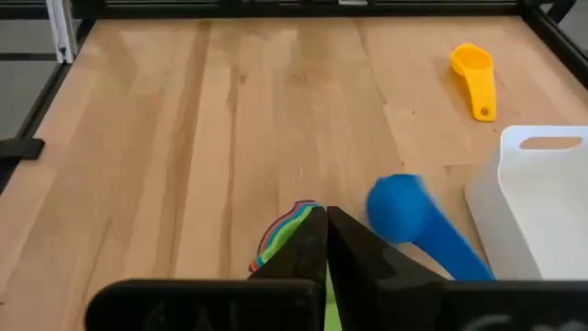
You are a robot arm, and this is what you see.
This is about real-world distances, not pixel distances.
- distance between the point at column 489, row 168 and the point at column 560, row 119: 0.21 m
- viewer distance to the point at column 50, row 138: 0.33 m
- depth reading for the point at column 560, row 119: 0.38 m
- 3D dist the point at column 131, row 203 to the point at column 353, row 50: 0.36 m
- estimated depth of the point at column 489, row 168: 0.27 m
